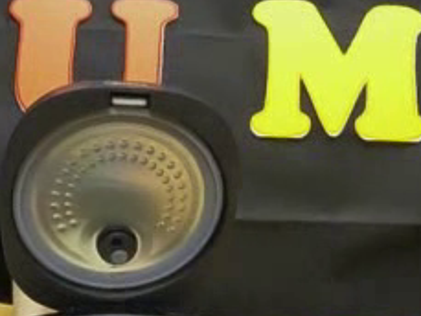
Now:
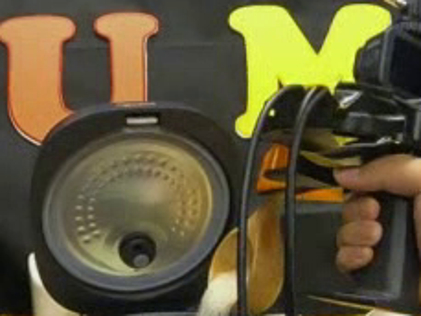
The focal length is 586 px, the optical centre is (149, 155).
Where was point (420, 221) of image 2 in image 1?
moved
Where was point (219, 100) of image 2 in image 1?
[236, 94]
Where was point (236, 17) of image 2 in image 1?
[261, 9]
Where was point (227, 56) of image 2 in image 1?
[248, 48]
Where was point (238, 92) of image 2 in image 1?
[256, 88]
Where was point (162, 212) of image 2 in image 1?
[147, 205]
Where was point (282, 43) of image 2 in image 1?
[307, 39]
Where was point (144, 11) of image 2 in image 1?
out of view
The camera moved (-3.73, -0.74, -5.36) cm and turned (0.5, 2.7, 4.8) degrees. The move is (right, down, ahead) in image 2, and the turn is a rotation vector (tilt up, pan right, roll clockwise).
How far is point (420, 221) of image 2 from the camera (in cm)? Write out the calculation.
Same point in image 1: it moved, so can't triangulate
Estimated depth ≈ 35.3 cm
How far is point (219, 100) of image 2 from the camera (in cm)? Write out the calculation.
Same point in image 1: (236, 94)
Lens distortion: too large to triangulate
Estimated depth ≈ 109.6 cm
